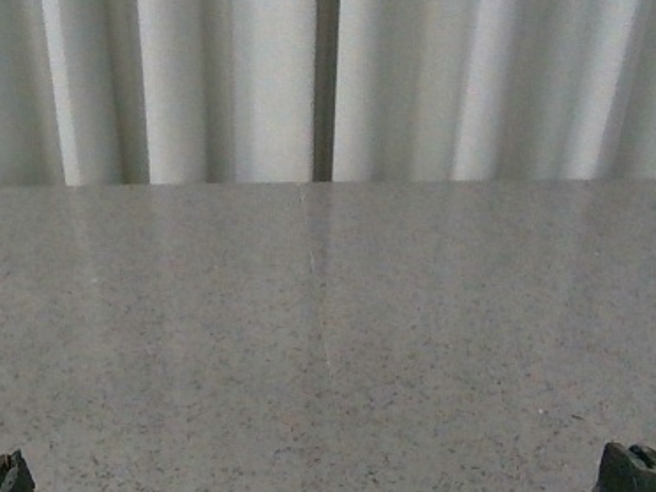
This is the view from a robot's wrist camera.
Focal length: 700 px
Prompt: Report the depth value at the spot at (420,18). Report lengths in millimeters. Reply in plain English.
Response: Roughly 666 millimetres from the viewpoint.

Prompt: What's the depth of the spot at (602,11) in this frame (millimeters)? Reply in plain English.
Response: 678 millimetres or so.

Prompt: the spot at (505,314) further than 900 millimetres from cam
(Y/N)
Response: N

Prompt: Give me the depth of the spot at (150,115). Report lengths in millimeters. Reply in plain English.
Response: Somewhere near 666 millimetres.

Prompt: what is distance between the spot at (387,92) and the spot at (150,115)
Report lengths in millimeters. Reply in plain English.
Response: approx 223 millimetres

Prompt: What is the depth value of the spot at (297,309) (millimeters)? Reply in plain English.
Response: Depth: 459 millimetres.

